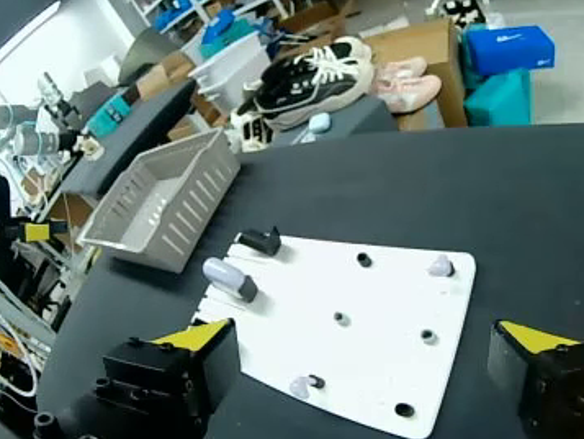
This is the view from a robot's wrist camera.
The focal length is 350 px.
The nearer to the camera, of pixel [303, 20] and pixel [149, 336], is pixel [149, 336].
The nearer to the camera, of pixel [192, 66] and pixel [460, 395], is pixel [460, 395].
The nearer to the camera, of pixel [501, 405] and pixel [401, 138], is pixel [501, 405].
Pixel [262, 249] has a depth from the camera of 0.390 metres.
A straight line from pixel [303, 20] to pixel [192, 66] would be 1.020 metres long.
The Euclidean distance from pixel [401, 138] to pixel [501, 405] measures 0.333 metres.
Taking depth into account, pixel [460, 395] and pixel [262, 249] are 0.256 metres apart.
